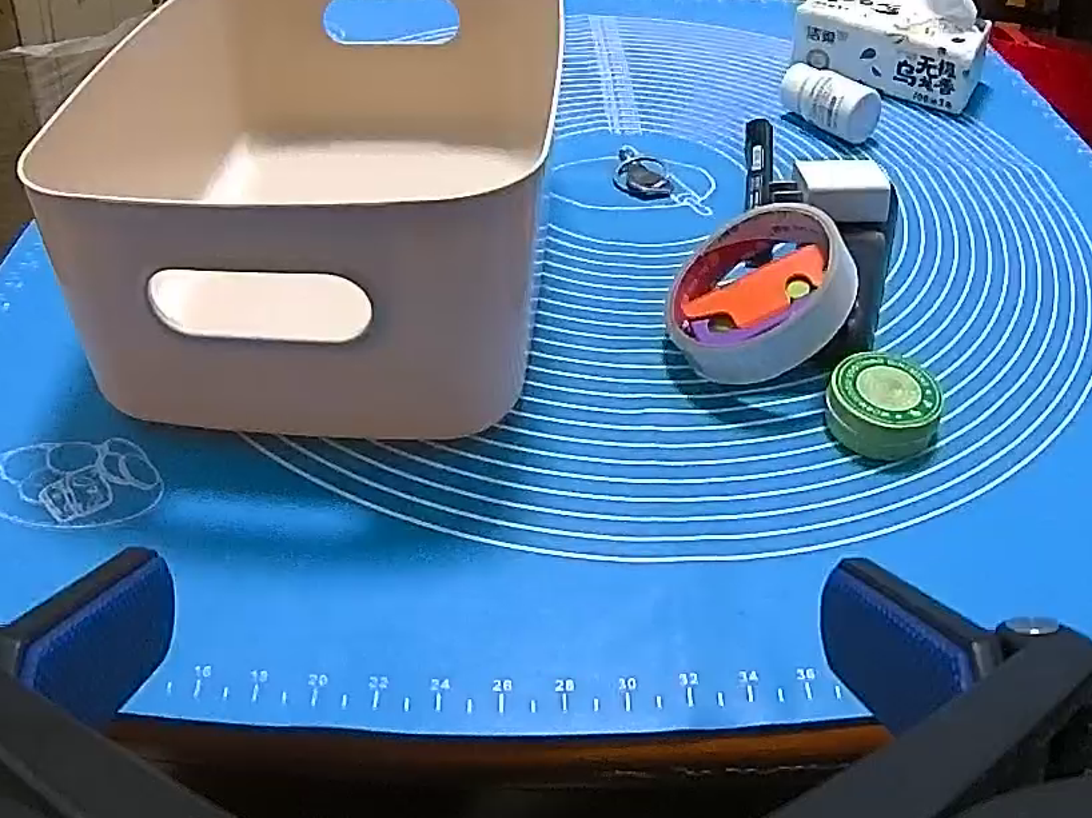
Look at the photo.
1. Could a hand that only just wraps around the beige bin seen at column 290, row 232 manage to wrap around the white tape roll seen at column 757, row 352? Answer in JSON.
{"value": "yes"}
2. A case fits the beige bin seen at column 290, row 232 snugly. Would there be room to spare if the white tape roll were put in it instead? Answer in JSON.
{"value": "yes"}
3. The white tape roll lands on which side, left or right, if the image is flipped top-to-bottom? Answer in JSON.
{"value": "right"}
